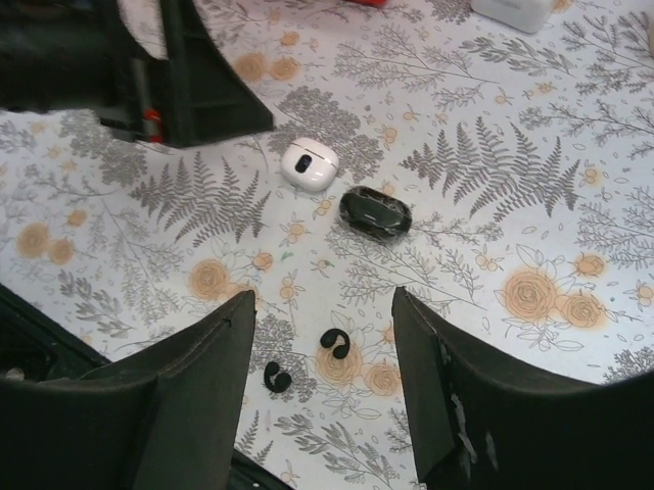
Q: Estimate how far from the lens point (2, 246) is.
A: 44.0 cm.
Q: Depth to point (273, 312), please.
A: 37.0 cm.
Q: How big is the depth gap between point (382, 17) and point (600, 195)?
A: 8.2 cm.
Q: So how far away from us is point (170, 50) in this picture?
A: 22.0 cm.
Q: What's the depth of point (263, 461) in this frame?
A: 34.0 cm.
